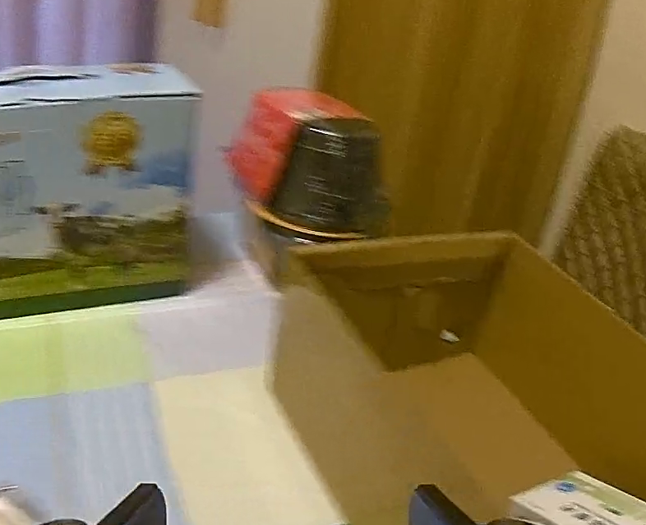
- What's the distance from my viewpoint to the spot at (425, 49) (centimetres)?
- roughly 76.2cm
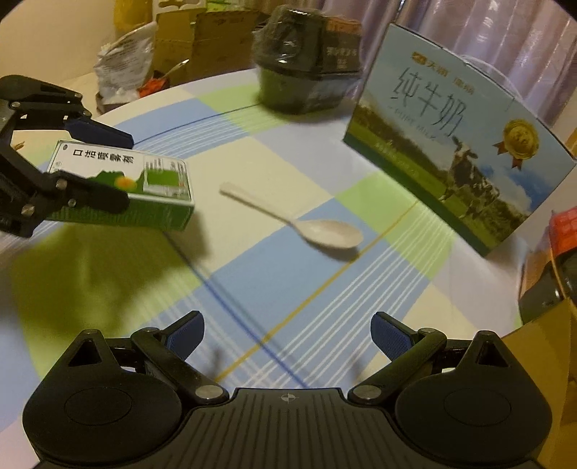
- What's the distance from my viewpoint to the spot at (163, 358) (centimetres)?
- roughly 7.1cm
